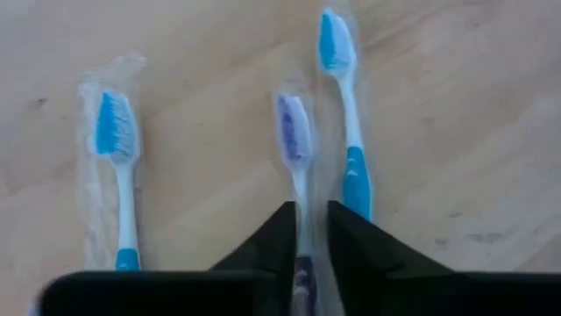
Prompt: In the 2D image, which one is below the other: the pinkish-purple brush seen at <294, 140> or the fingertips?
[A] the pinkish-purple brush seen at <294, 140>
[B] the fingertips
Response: B

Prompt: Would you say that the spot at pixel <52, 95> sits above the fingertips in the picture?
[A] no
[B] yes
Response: B

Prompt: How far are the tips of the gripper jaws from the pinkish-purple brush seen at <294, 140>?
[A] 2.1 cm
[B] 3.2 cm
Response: B

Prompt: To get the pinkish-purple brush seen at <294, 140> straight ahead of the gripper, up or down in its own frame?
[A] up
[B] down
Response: A

